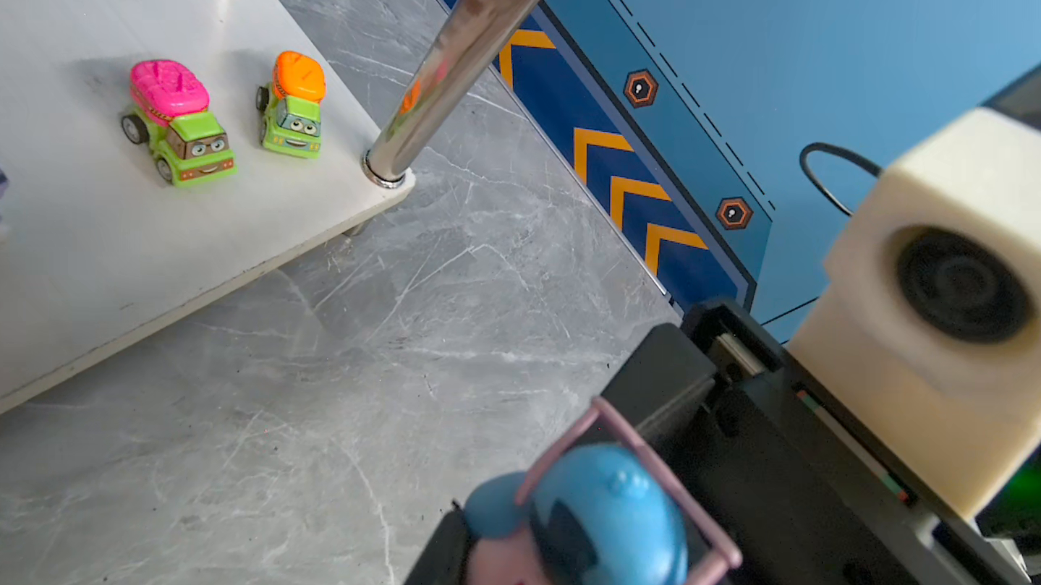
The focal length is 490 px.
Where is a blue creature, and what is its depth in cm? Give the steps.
Pixel: (584, 553)
Endpoints: (466, 573), (687, 573)
Size in pixels = 687 - 466 = 221 px
Actual size ≈ 3.3 cm
Depth = focal length * actual size / size in pixels = 490 * 3.3 / 221 = 7.3 cm
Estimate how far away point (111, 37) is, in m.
0.252
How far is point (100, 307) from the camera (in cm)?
20.0
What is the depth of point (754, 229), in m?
0.642
